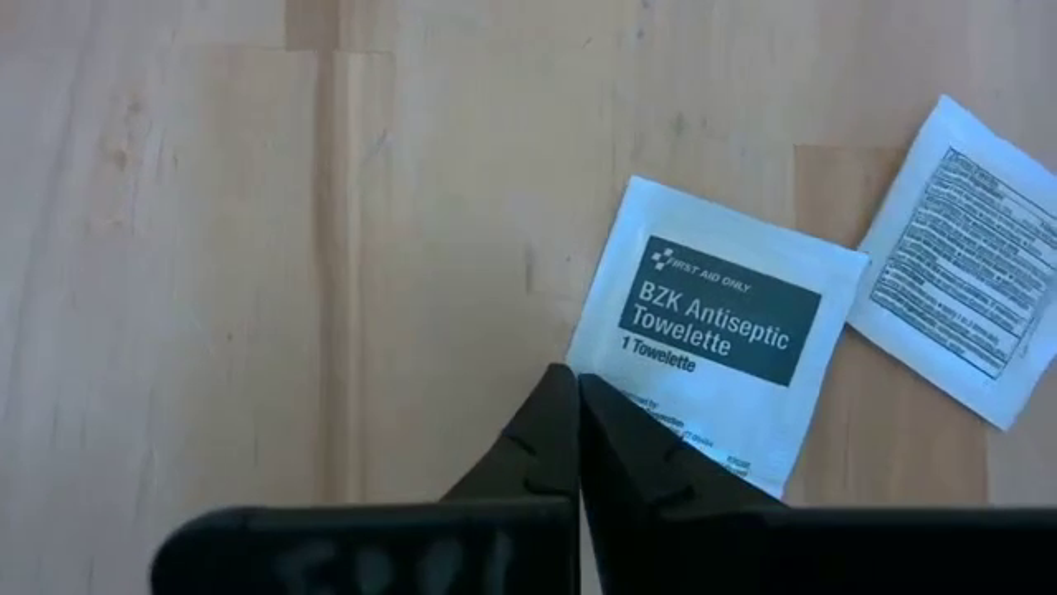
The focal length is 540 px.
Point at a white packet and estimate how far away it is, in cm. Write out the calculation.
Position in the image: (720, 298)
Edges: (590, 292), (823, 377)
Apparent size = √((823 − 590)² + (377 − 292)²) = 248 px
True size ≈ 4.7 cm
Distance from the camera = focal length × true size / apparent size = 540 × 4.7 / 248 = 10.2 cm
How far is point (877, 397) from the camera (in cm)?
10.1
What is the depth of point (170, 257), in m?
0.091
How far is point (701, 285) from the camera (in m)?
0.098
